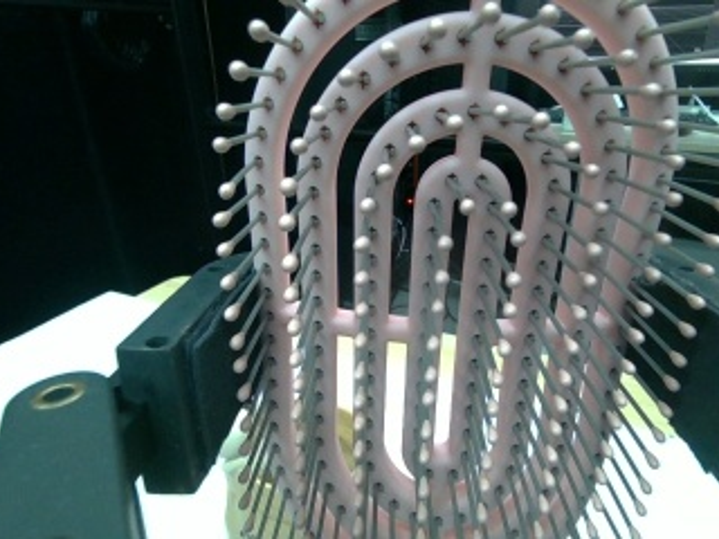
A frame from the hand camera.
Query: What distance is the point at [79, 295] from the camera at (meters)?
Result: 1.313
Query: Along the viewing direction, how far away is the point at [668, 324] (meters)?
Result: 0.079
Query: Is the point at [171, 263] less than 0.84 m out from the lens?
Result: No
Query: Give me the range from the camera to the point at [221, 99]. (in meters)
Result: 1.428
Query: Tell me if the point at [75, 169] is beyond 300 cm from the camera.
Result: No
